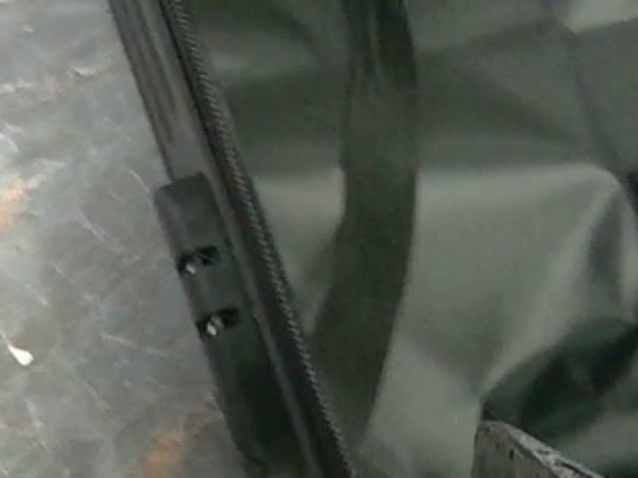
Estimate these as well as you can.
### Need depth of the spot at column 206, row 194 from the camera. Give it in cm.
About 20.6 centimeters

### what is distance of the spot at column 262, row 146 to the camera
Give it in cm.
About 28.9 centimeters

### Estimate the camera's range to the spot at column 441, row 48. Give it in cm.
About 31.5 centimeters

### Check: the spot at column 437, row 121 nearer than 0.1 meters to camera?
No

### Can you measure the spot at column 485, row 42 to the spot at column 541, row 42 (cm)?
About 1.9 centimeters

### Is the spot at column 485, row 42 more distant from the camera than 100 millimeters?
Yes

